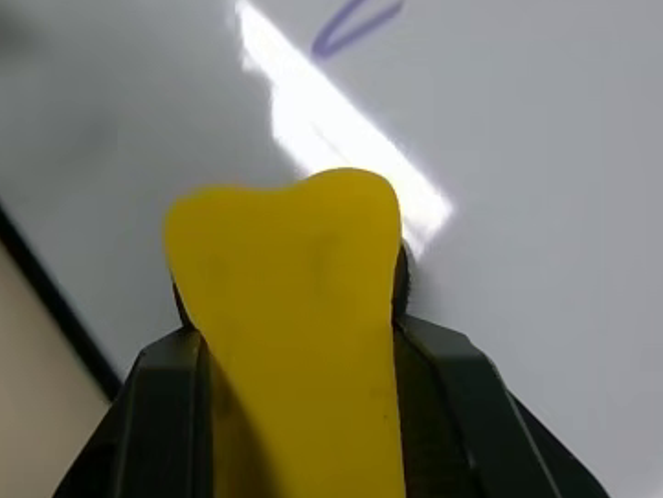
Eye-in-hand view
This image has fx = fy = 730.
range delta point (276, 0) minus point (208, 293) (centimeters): 3.5
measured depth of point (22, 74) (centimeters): 13.5
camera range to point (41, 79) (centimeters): 13.4
